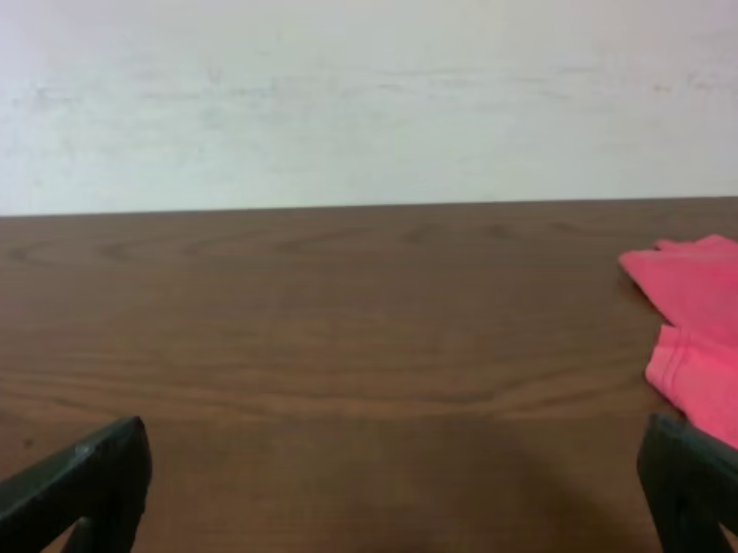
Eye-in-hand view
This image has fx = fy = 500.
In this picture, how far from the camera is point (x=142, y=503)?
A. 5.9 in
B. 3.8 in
B
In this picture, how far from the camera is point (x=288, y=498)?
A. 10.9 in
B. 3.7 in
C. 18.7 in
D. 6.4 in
A
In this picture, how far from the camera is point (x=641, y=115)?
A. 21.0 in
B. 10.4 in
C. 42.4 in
A
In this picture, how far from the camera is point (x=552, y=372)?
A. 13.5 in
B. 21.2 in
A
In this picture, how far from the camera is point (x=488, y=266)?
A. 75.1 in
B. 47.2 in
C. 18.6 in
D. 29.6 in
C
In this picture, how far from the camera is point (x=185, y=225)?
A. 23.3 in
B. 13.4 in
A
